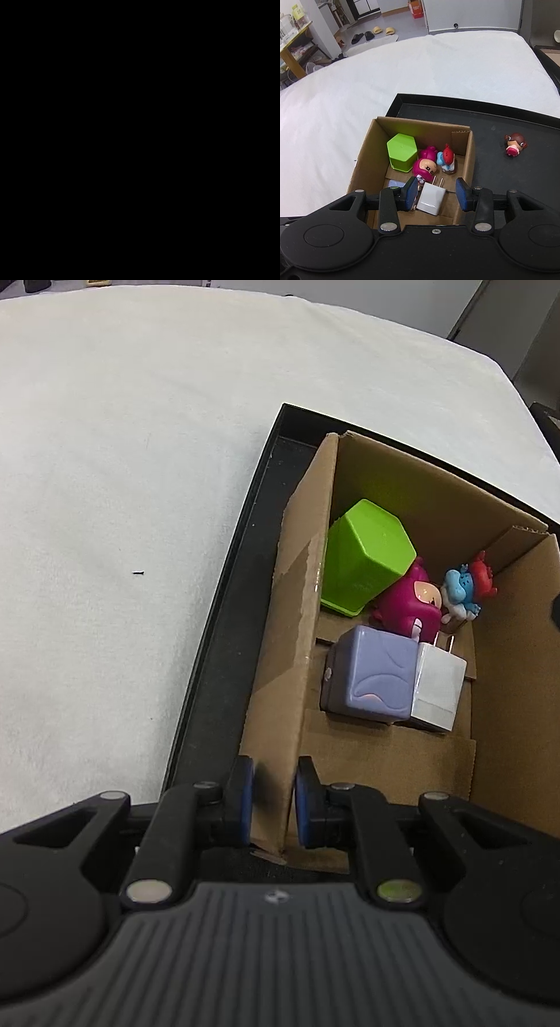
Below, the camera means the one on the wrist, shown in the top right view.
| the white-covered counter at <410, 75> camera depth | 17.1 inches. |
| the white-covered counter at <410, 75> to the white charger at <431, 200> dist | 13.5 inches. |
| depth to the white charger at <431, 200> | 9.5 inches. |
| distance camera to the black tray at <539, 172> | 9.3 inches. |
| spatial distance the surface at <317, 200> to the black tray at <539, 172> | 19.4 inches. |
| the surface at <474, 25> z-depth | 47.5 inches. |
